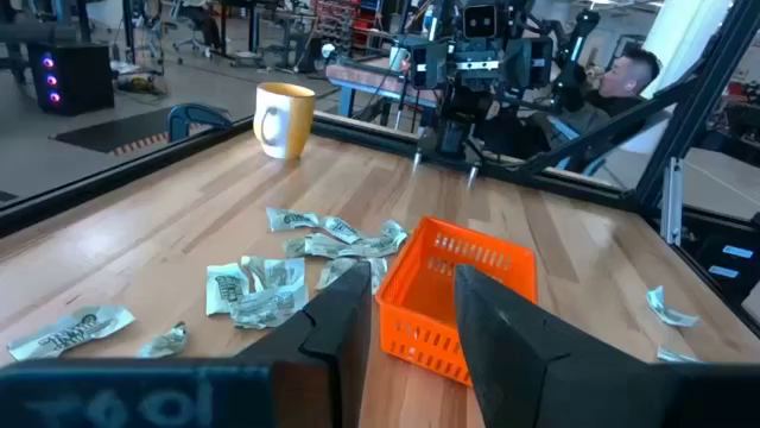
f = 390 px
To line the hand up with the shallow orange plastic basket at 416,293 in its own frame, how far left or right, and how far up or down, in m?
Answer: You'd move 0.021 m to the right and 0.138 m down.
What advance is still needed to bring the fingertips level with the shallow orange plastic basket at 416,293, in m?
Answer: About 0.224 m along the axis.
